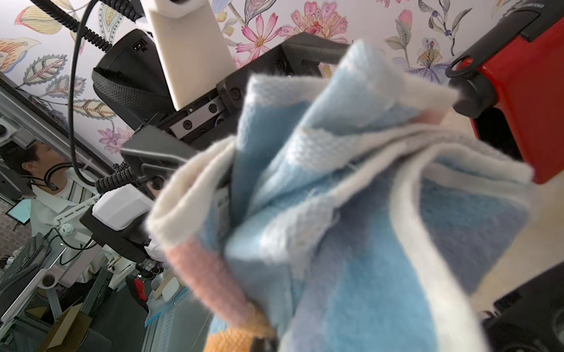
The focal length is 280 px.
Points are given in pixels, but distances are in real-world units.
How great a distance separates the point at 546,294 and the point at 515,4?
801 mm

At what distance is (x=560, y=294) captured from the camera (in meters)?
0.14

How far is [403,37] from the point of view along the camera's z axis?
2.174 feet

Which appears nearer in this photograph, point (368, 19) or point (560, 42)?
point (560, 42)

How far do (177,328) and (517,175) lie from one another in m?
0.86

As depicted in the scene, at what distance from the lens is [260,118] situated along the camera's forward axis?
0.219 feet

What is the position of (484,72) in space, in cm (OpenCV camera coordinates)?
(25.6, -12.3, 35.4)

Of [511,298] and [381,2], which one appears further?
[381,2]

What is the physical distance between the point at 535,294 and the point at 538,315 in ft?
0.04

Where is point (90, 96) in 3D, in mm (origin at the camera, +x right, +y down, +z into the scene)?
(-424, -163, 612)

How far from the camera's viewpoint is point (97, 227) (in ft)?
1.15

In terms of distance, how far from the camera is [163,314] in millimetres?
857

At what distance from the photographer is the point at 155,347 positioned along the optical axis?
0.78 metres

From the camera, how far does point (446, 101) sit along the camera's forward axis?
0.247 feet

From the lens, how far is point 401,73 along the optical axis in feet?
0.21

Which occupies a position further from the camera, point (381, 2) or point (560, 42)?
point (381, 2)

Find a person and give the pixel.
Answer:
[47,162]

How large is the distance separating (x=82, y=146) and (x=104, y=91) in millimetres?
558
